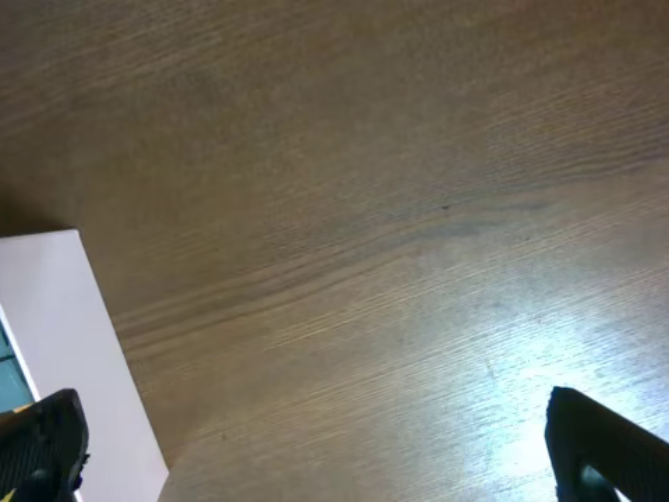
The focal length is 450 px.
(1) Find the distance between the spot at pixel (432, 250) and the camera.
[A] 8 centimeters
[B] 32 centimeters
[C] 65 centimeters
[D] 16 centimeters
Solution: [B] 32 centimeters
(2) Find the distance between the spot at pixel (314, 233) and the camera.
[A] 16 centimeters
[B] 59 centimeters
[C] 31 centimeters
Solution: [C] 31 centimeters
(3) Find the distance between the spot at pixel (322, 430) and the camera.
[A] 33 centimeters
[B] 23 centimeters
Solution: [A] 33 centimeters
